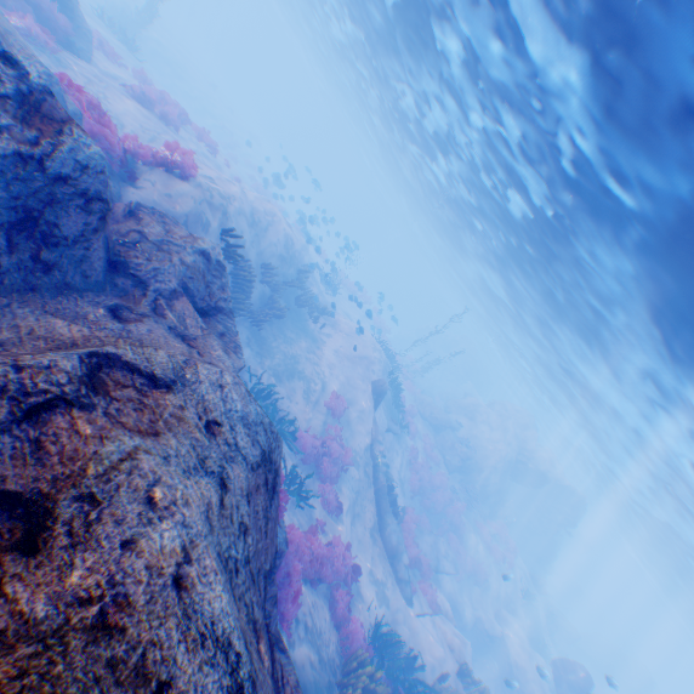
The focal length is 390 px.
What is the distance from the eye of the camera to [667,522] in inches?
1052

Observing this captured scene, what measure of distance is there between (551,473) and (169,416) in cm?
3679

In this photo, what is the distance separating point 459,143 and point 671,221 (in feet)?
42.9

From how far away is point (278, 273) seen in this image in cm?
1876

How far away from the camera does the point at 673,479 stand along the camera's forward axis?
67.3 feet

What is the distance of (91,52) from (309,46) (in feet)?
139

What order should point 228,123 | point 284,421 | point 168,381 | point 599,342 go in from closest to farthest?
point 168,381, point 284,421, point 599,342, point 228,123

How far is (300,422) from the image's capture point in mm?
15603

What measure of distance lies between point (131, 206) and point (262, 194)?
28.3 meters

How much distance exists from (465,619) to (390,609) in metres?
12.3

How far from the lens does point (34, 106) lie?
4.56 meters

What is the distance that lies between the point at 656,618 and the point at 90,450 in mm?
112672

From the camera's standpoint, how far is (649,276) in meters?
11.7

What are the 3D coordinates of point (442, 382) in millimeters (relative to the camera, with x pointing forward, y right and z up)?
(52501, 12853, -4871)

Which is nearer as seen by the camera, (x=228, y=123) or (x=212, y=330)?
(x=212, y=330)

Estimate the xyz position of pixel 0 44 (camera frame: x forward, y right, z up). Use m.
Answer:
(5.65, -5.07, 4.42)

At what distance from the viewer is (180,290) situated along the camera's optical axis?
600 centimetres

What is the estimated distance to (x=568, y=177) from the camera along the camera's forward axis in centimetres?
1260

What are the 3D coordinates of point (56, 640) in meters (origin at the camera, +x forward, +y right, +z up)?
(1.76, -1.31, -1.32)

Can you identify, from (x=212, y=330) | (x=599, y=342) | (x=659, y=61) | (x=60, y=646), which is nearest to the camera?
(x=60, y=646)

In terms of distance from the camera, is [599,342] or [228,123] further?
[228,123]

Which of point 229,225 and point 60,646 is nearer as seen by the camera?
point 60,646

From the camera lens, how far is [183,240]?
22.3ft
